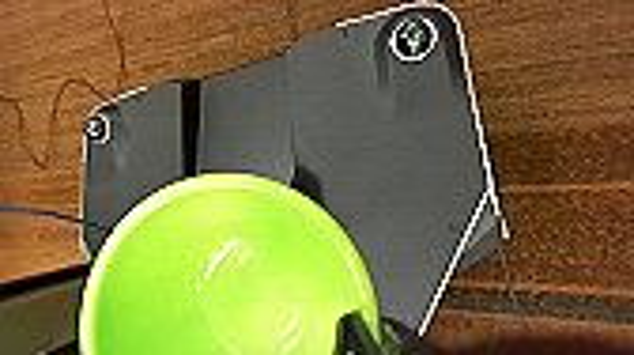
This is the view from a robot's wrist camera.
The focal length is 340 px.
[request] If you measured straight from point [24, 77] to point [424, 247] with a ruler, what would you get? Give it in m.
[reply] 1.265
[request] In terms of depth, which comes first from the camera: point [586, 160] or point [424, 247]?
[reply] point [424, 247]
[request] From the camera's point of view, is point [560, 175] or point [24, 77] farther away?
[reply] point [24, 77]
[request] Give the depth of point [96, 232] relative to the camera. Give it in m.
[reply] 0.599
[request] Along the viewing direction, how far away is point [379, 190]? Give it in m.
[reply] 0.408
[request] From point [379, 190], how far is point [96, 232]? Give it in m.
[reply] 0.507
